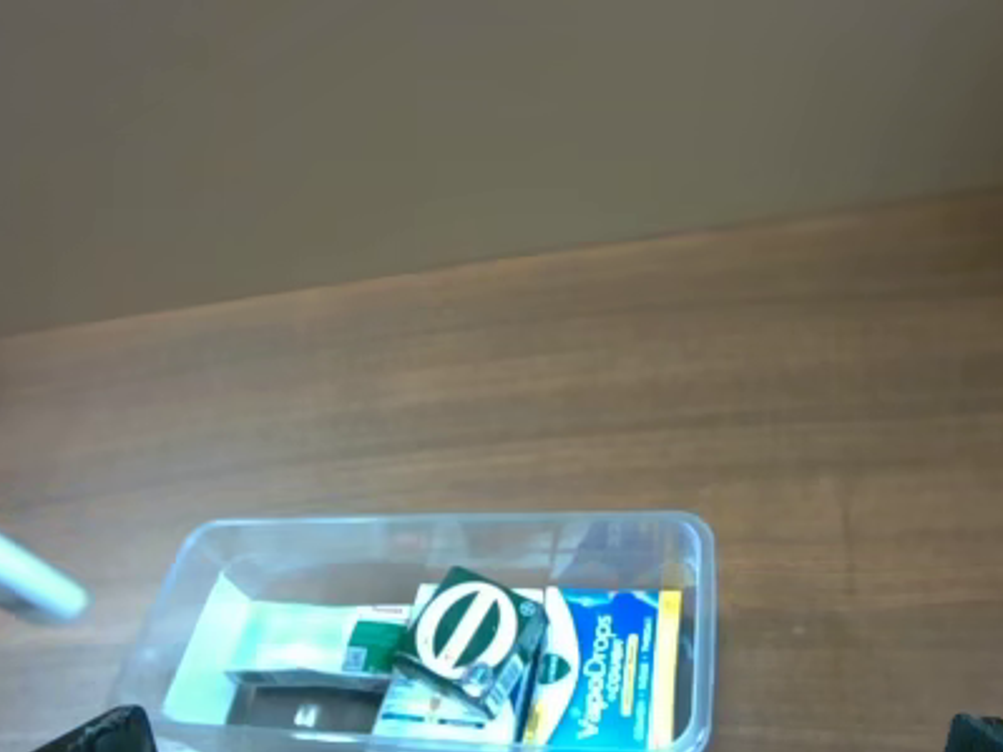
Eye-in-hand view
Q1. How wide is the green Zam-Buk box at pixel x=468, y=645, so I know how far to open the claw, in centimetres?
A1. 7.0 centimetres

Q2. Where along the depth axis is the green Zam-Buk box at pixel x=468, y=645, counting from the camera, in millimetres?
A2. 433 millimetres

